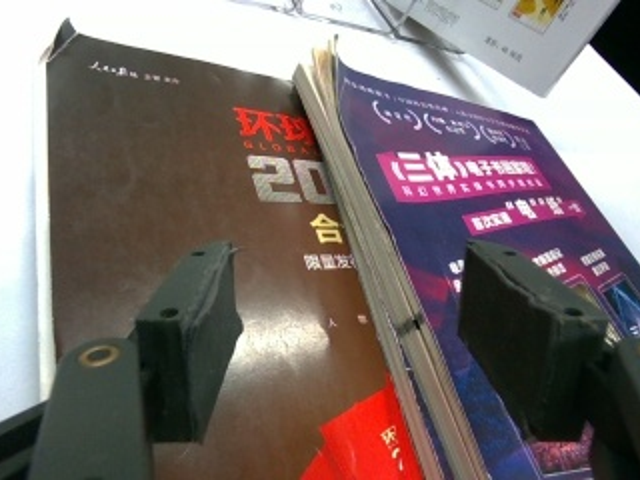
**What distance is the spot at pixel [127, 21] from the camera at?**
191 millimeters

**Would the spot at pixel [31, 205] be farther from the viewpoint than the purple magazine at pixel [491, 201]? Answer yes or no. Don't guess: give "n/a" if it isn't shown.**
No

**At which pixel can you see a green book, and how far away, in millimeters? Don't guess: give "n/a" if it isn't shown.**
n/a

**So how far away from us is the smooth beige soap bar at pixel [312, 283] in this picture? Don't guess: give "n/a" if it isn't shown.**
n/a

